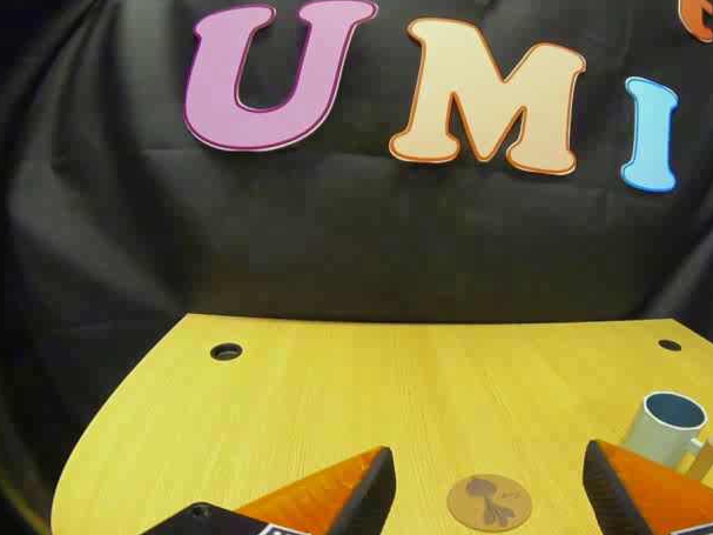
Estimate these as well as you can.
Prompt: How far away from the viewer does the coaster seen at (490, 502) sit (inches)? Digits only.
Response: 11.5

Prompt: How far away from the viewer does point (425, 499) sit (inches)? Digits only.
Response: 12.1

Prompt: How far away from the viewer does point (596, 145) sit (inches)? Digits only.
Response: 23.2

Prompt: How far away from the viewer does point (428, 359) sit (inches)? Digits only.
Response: 22.9

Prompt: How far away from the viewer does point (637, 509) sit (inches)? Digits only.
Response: 2.4

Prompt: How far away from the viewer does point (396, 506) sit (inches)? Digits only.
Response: 11.8

